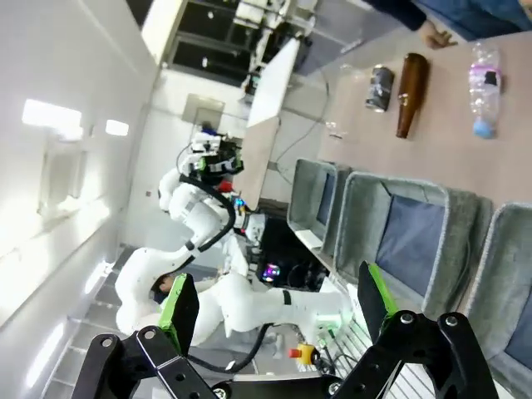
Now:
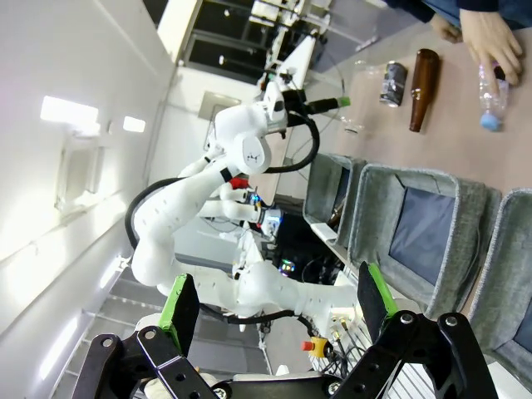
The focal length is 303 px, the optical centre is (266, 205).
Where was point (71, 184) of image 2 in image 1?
[54, 188]
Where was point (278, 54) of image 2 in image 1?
[263, 56]
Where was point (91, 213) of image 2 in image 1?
[74, 218]
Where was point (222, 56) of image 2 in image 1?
[205, 59]
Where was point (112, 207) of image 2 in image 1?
[95, 212]
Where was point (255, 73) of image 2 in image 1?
[239, 75]
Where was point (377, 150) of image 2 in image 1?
[363, 157]
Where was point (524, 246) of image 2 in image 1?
[515, 259]
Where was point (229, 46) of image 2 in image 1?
[213, 49]
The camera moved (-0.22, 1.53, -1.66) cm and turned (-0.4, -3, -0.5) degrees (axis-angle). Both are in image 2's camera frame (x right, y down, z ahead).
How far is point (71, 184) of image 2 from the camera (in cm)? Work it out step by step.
Match in image 1: (54, 188)
Lens distortion: too large to triangulate
Depth by eye ≈ 259.3 cm
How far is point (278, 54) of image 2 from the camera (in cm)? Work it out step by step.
Match in image 1: (263, 56)
Lens distortion: too large to triangulate
Depth by eye ≈ 541.0 cm
